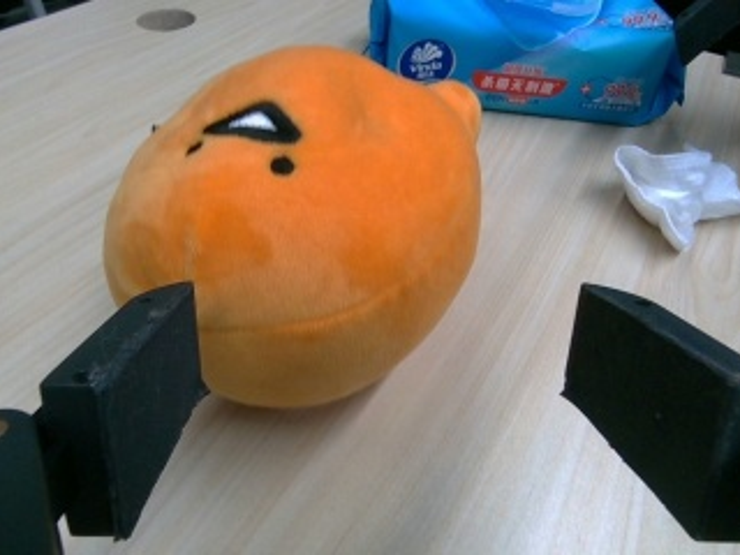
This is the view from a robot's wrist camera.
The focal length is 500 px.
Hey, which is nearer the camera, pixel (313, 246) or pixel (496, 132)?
pixel (313, 246)

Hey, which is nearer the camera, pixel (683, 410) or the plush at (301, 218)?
pixel (683, 410)

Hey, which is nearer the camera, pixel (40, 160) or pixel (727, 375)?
pixel (727, 375)

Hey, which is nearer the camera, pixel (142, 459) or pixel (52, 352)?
pixel (142, 459)

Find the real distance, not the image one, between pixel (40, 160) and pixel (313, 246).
24.2 centimeters

